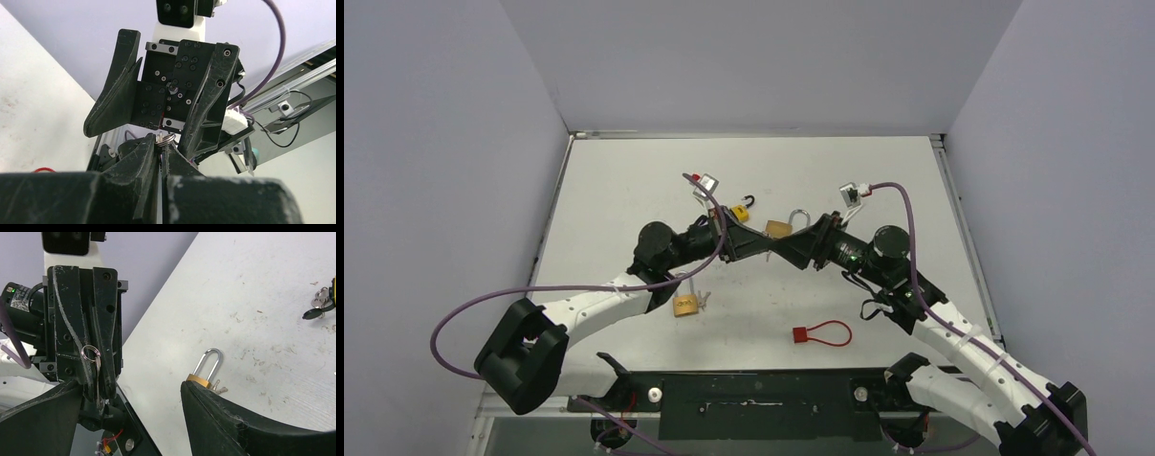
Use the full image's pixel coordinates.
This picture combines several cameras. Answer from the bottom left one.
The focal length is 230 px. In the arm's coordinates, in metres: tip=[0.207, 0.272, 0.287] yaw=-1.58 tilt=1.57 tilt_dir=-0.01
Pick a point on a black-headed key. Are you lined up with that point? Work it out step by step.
Black-headed key: at (314, 314)
Going straight down, the gripper lands at: (130, 383)
Error right in the picture ≈ 0.116 m
Error up in the picture ≈ 0.183 m
Picture right, in the arm's axes = (cos(yaw), sin(yaw)) = (cos(-1.58), sin(-1.58)) = (-0.009, -1.000)
Picture up, in the arm's axes = (-sin(yaw), cos(yaw)) = (1.000, -0.009)
Move = error right × picture right + error up × picture up = 0.116 × (-0.009, -1.000) + 0.183 × (1.000, -0.009) = (0.182, -0.118) m
New position = tip + move = (0.207, 0.272) + (0.182, -0.118) = (0.389, 0.154) m
Distance to move = √(0.182² + (-0.118)²) = 0.217 m
Lined up (within 0.02 m)? 0.217 ≥ 0.02, so no
